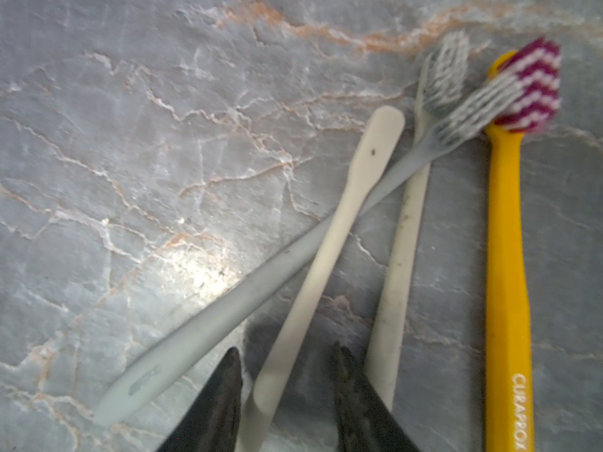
how far away is pixel x=298, y=66 from the camera in this shot
0.094 m.

If you measured straight from pixel x=548, y=174 to pixel x=129, y=63 with a ruler, what would you get?
0.161 m.

I'd like the distance from the camera to pixel x=548, y=174.
0.092 m.

Looking at this photo, what's the depth of pixel x=575, y=434?
0.097 m.

Estimate depth: pixel x=29, y=153.
0.102 m.

Estimate depth: pixel x=129, y=63.
0.097 m.

How far away does pixel x=61, y=93 sit from the point where this was shot?
0.099 m.

How far is pixel x=265, y=251 from where the picture was taken?
0.099 m.

